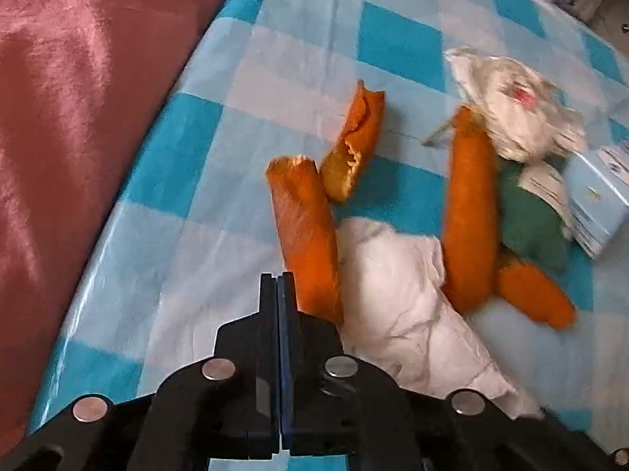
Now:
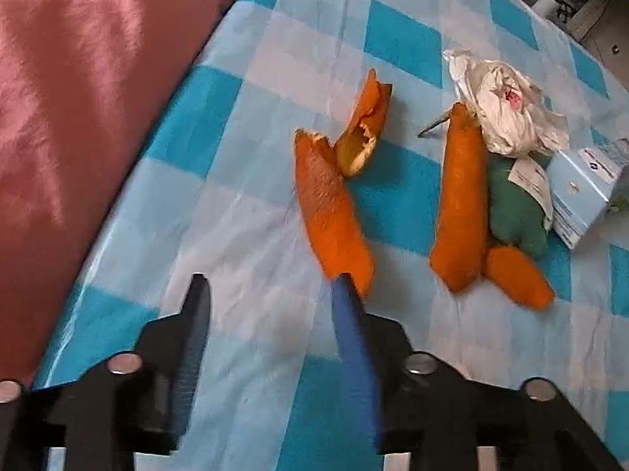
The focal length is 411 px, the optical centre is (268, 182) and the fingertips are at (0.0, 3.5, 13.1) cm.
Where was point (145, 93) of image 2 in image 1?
[118, 132]
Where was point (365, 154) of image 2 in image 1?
[351, 175]
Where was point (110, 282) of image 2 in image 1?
[92, 336]
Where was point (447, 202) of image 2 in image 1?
[452, 219]
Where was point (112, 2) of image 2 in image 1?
[76, 37]
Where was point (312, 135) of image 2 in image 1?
[293, 160]
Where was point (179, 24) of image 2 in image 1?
[152, 52]
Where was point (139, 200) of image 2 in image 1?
[117, 248]
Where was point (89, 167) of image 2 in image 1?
[62, 217]
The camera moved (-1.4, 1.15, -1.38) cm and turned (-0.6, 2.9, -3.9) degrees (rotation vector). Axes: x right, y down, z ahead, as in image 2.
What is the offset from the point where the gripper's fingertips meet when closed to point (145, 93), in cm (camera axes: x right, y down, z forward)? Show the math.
Match in image 1: (118, 132)
Lens distortion: small
Without the rotation = (118, 132) rotated by (0.6, -2.9, 3.9) degrees = (98, 116)
Disparity in x = 98 - 145 = -47 px
Pixels from centre = 98 - 268 = -170 px
Depth = (focal length * move right - pixels from centre * move ahead) / disparity = (411 * (-1.4) - (-170) * (-1.38)) / (-47) = (-575.4 - 234.6) / (-47) = -810 / (-47) = 17.2 cm
Right of the camera ≈ -5.4 cm
Down from the camera ≈ -3.9 cm
Offset = (right, down, depth) - fingertips = (-5.4, -3.9, 17.2) - (0.0, 3.5, 13.1) = (-5.4, -7.4, 4.1) cm
Between the fingers? no
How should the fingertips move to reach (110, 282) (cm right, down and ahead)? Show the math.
Match in image 1: (92, 336)
Lens distortion: too large to triangulate
Depth by eye ≈ 13.6 cm
Right of the camera ≈ -5.6 cm
Down from the camera ≈ 3.5 cm
Offset = (right, down, depth) - fingertips = (-5.6, 3.5, 13.6) - (0.0, 3.5, 13.1) = (-5.6, 0.0, 0.5) cm
Between the fingers? no
